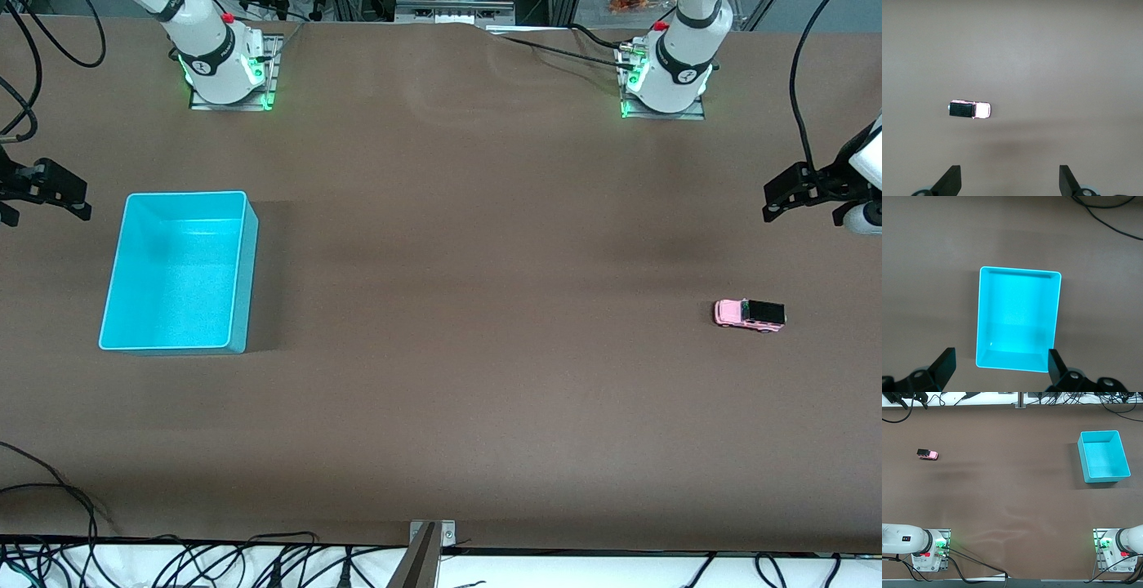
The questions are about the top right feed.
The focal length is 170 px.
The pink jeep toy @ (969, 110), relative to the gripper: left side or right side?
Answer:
left
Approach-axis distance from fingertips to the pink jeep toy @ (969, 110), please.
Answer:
~36.3 centimetres
